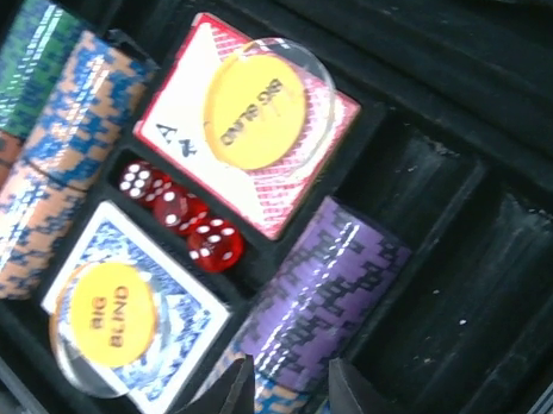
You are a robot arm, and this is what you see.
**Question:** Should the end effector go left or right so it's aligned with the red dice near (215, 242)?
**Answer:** left

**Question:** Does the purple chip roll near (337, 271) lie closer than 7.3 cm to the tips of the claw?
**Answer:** yes

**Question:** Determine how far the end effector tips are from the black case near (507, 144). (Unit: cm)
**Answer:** 10.1 cm

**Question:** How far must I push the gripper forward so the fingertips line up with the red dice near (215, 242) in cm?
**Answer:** 8.5 cm

